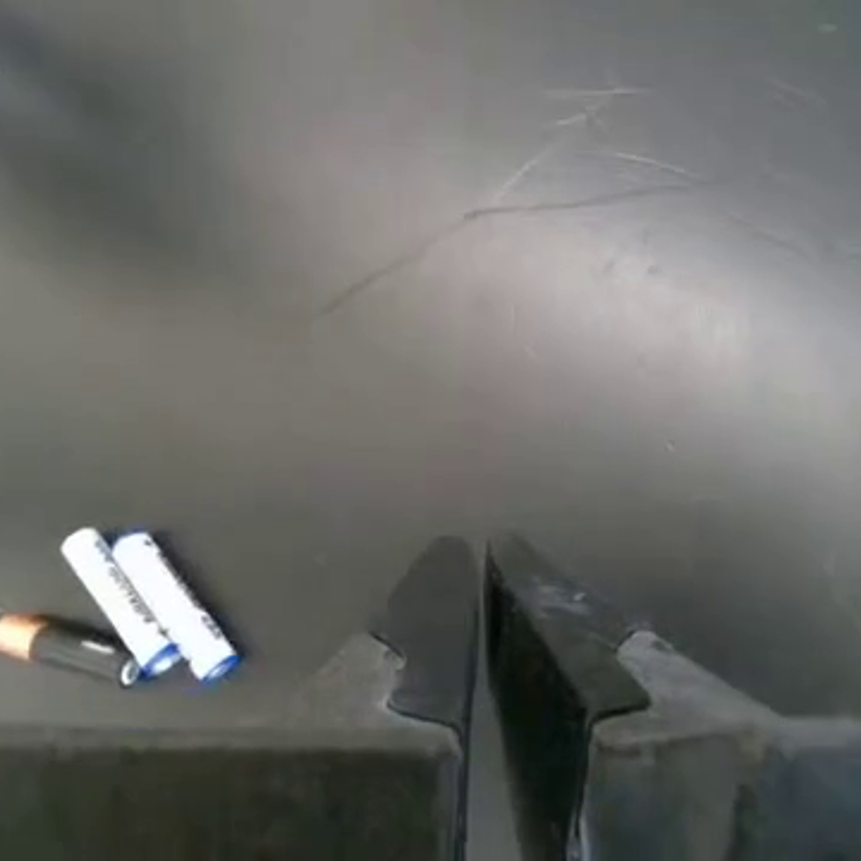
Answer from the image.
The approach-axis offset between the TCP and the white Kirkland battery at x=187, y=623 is 0.064m.
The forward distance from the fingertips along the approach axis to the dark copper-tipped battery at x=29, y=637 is 0.075m.
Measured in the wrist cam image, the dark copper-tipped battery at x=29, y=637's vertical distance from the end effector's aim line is 0.065m down.
